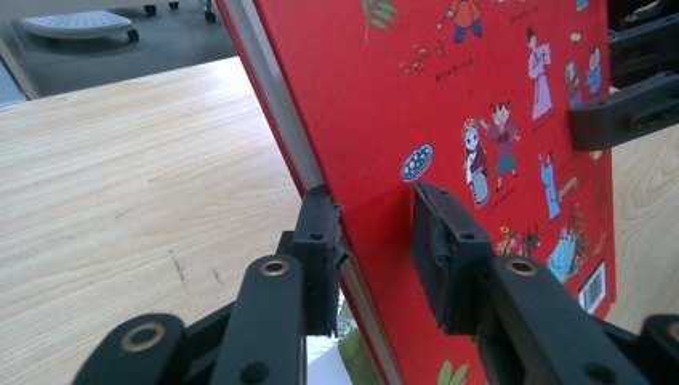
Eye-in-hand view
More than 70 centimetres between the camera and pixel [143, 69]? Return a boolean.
True

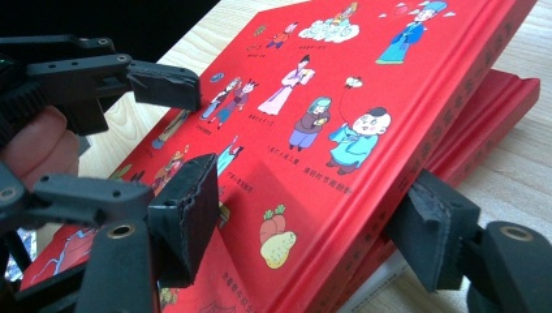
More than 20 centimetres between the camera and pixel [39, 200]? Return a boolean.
False

